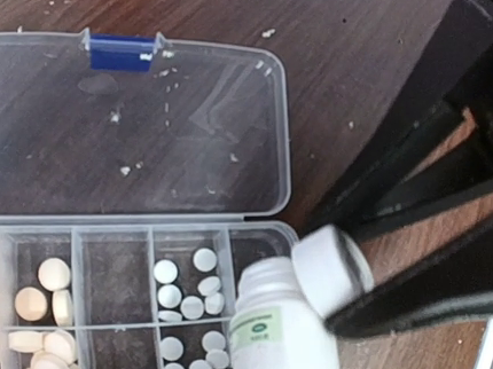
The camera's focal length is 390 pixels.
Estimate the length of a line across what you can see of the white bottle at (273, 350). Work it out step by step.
True size ~ 2.6 cm
Opposite edges: (230, 353), (336, 346)
Apparent size = sqrt((336 - 230)**2 + (353 - 346)**2) = 106 px
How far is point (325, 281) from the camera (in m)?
0.092
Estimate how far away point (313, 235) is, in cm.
10.2
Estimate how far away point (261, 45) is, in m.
0.185
